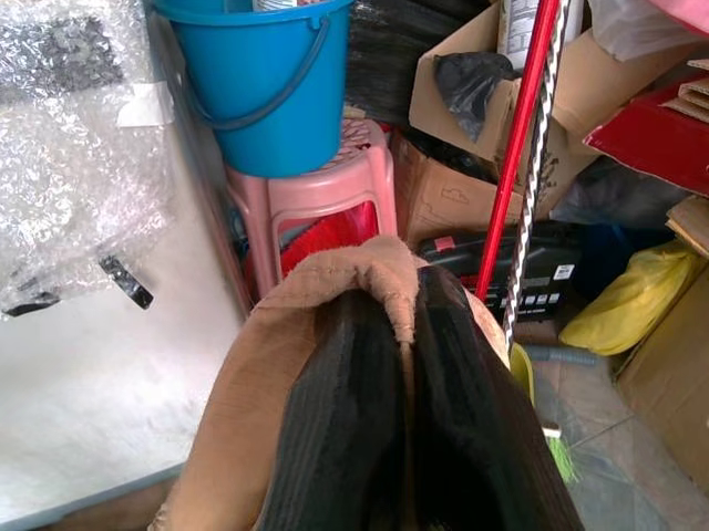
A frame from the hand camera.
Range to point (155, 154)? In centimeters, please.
about 41.5 centimeters
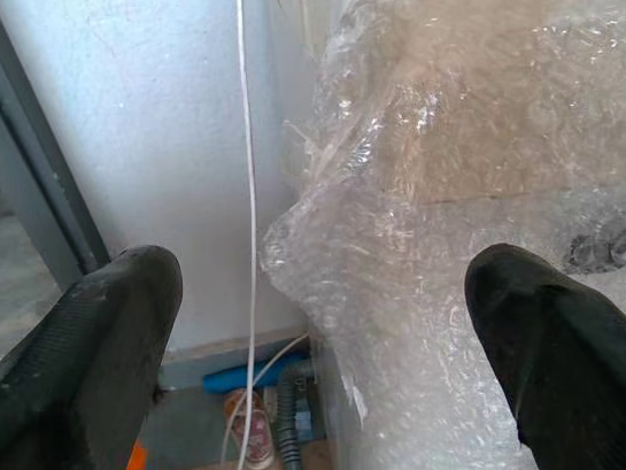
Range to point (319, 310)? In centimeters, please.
about 20.5 centimeters
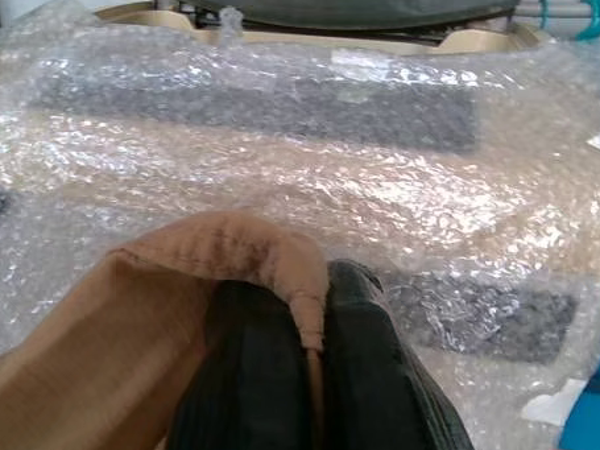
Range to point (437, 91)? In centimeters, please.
about 33.9 centimeters
